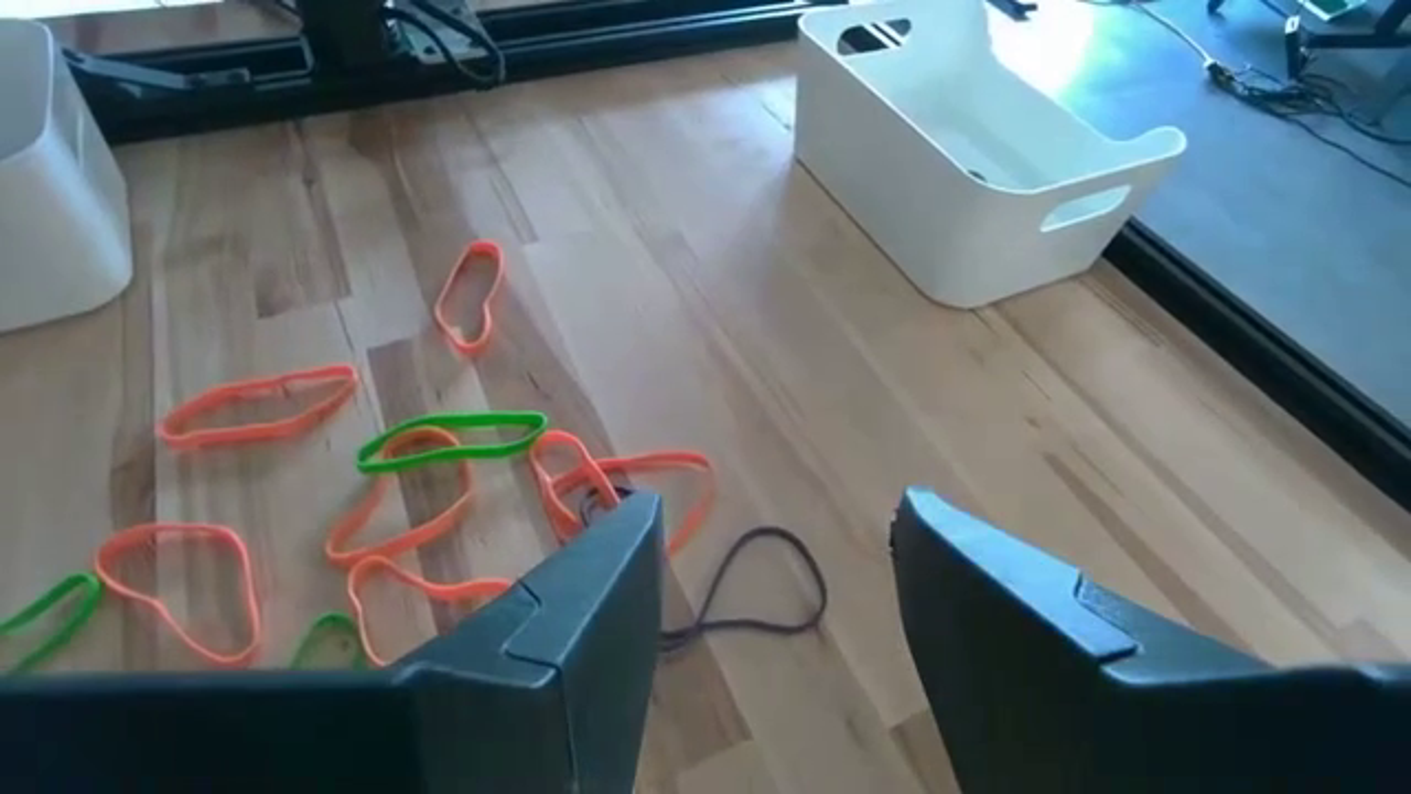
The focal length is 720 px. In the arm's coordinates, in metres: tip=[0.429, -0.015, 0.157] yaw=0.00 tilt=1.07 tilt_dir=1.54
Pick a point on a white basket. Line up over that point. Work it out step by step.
White basket: pixel (993, 190)
Spot straight below the gripper: (723, 779)
Offset right in the picture ≈ 0.117 m
Offset up in the picture ≈ 0.221 m
Picture right, in the arm's axes = (cos(yaw), sin(yaw)) = (cos(0.00), sin(0.00)) = (1.000, 0.000)
Picture up, in the arm's axes = (-sin(yaw), cos(yaw)) = (0.000, 1.000)
Move = offset right * picture right + offset up * picture up = 0.117 * (1.000, 0.000) + 0.221 * (0.000, 1.000) = (0.117, 0.221) m
New position = tip + move = (0.429, -0.015) + (0.117, 0.221) = (0.546, 0.206) m
Length of the move = sqrt(0.117^2 + 0.221^2) = 0.250 m
Lined up before the move (within 0.02 m)? 0.250 >= 0.02, so no
